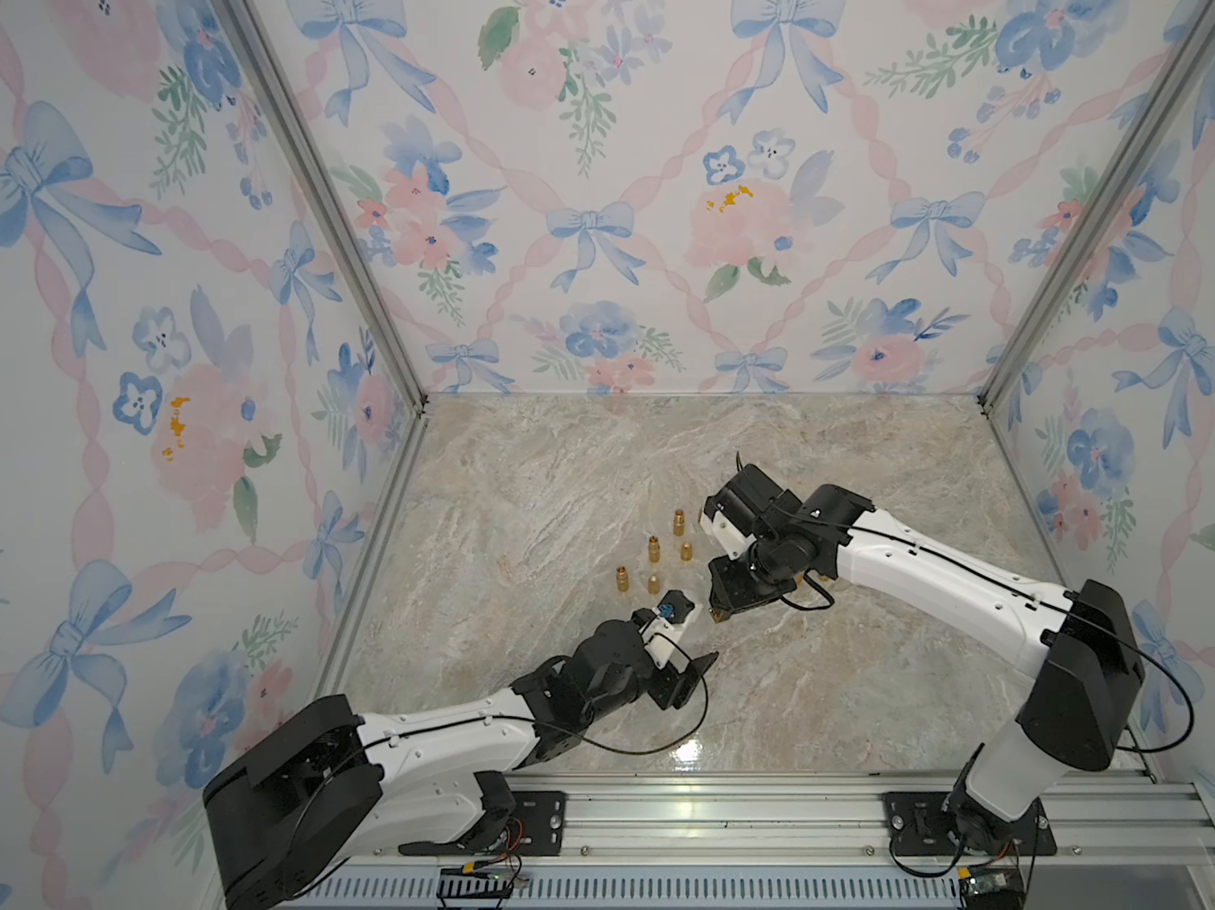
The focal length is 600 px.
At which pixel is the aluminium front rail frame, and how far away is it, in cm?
(870, 844), 74.1 cm
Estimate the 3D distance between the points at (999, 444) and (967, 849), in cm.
77.1
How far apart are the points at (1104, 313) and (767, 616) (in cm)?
72.6
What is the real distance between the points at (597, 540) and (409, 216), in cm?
61.0
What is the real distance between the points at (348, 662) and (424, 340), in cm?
59.2
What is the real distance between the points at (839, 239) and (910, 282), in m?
0.165
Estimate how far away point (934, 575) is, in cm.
50.8
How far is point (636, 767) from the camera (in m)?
0.802
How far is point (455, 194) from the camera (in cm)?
94.2
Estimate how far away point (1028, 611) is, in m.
0.467
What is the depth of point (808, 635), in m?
0.919
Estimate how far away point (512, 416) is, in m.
1.205
